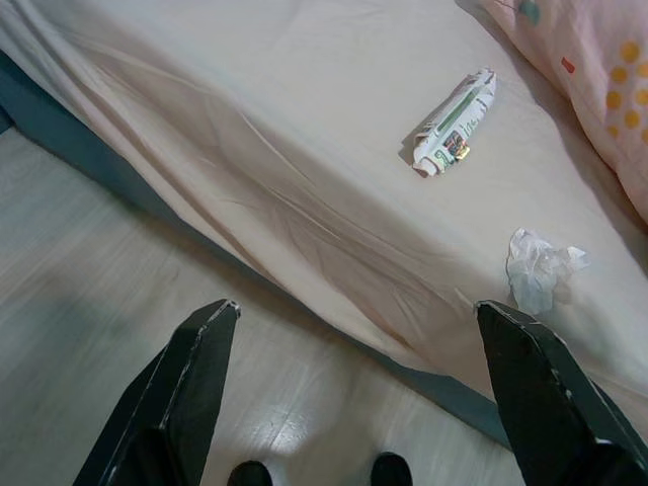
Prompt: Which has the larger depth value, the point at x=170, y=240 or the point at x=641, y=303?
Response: The point at x=170, y=240.

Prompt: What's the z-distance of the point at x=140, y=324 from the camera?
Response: 67 centimeters.

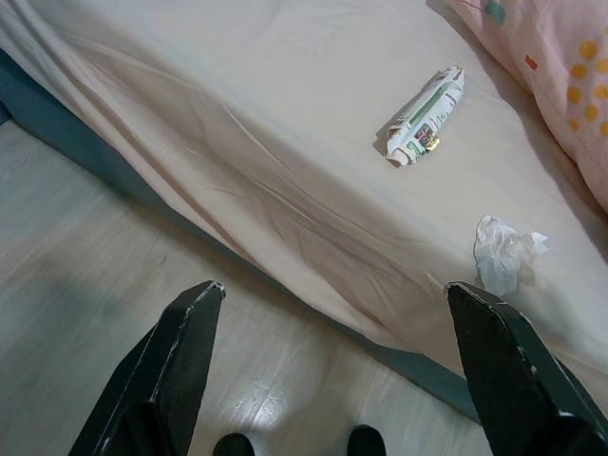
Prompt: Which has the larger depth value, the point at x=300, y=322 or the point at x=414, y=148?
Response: The point at x=300, y=322.

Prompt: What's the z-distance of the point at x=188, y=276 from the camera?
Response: 71 centimeters.

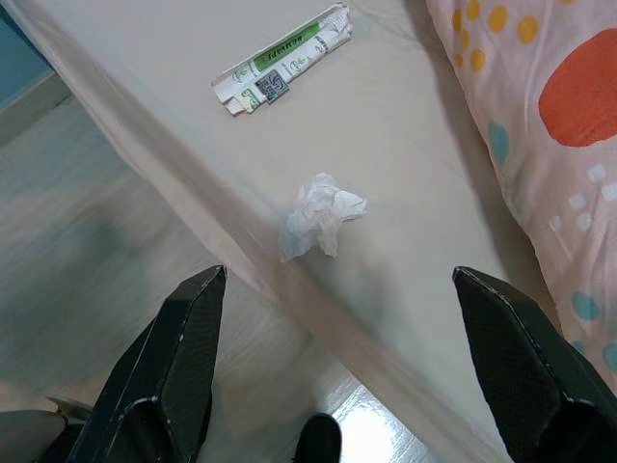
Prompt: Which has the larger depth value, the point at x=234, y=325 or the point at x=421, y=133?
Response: The point at x=234, y=325.

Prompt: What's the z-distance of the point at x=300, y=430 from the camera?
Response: 66 centimeters.

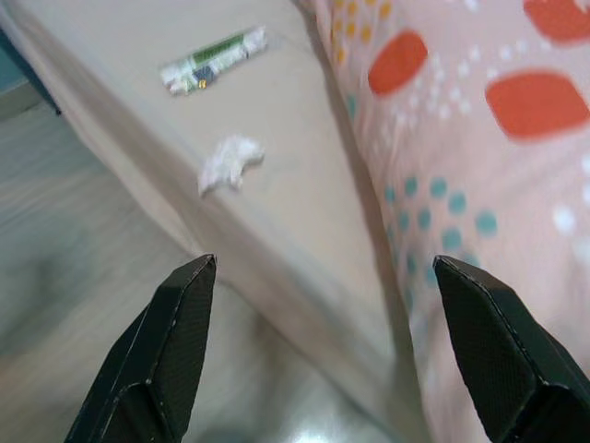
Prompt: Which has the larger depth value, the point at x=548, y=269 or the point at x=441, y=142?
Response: The point at x=441, y=142.

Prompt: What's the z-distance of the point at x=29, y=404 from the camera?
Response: 79 centimeters.

